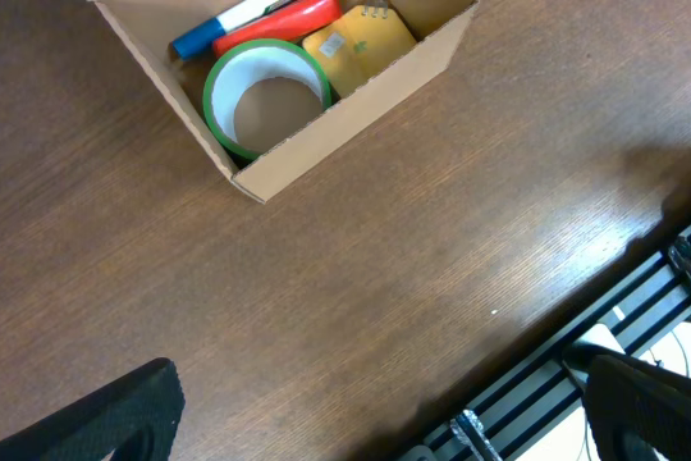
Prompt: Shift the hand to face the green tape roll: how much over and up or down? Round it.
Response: 4 inches left / 2 inches up

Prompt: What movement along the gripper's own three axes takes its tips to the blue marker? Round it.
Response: 6 inches left / 2 inches up / 11 inches forward

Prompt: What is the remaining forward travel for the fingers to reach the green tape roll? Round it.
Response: 10 inches

